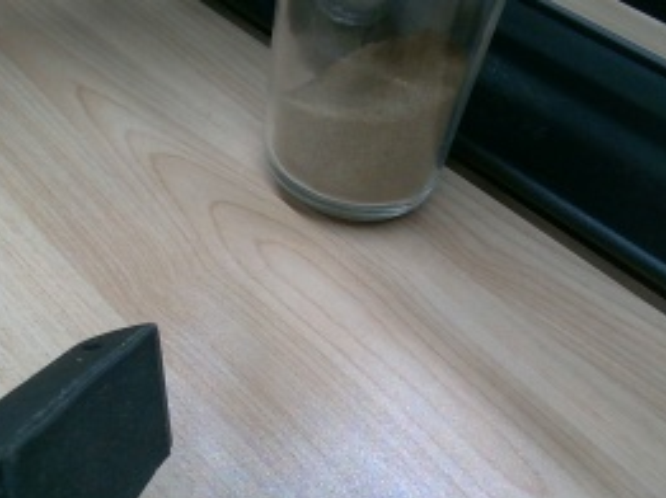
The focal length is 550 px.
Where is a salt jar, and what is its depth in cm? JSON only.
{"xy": [374, 57], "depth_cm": 14.0}
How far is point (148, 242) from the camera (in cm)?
15.4
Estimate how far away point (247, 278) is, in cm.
15.4
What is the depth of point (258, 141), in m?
0.200
